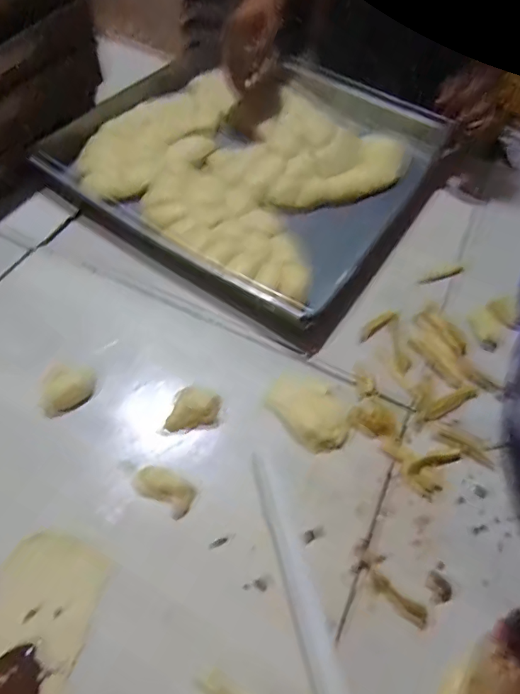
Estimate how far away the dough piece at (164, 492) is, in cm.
43.8
